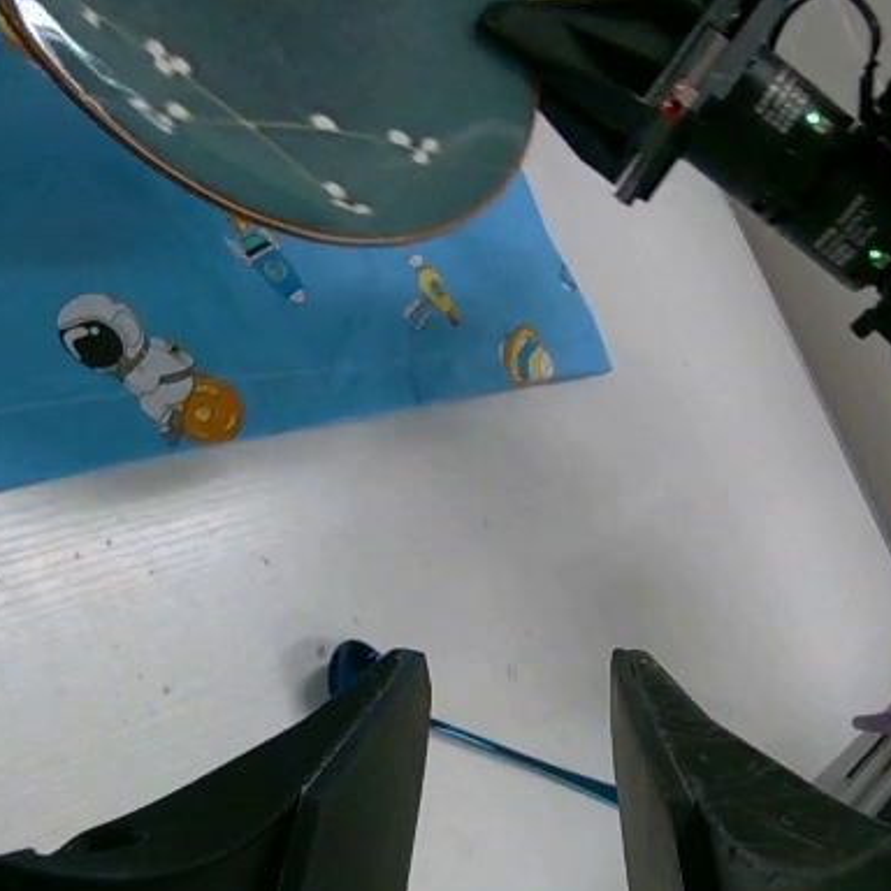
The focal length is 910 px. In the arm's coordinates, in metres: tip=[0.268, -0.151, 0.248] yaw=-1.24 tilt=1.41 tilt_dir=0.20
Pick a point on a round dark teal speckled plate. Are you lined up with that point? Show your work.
Round dark teal speckled plate: pixel (328, 117)
Going straight down, the gripper lands at: (92, 858)
Offset right in the image ≈ -0.010 m, after correcting for the viewing angle (in raw pixels, the point is right of the landing spot)
Offset up in the image ≈ 0.240 m
Image right, in the arm's axes = (cos(yaw), sin(yaw)) = (cos(-1.24), sin(-1.24)) = (0.325, -0.946)
Image up, in the arm's axes = (-sin(yaw), cos(yaw)) = (0.946, 0.325)
Move = offset right · image right + offset up · image up = -0.010 · (0.325, -0.946) + 0.240 · (0.946, 0.325) = (0.224, 0.087) m
New position = tip + move = (0.268, -0.151) + (0.224, 0.087) = (0.492, -0.064) m
Length of the move = √(0.224² + 0.087²) = 0.240 m
Lined up (within 0.02 m)? 0.240 ≥ 0.02, so no
